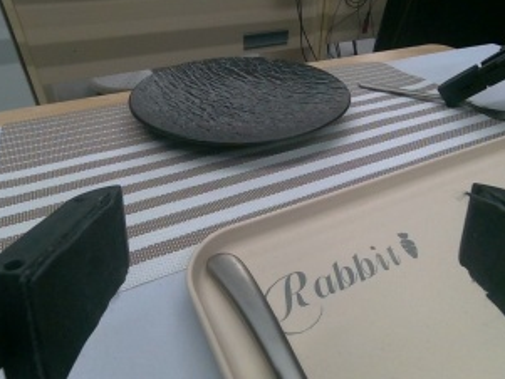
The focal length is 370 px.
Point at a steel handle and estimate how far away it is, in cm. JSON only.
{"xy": [254, 317], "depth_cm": 16.6}
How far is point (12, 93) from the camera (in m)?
1.203
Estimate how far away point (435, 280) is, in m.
0.189
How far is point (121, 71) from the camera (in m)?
1.376
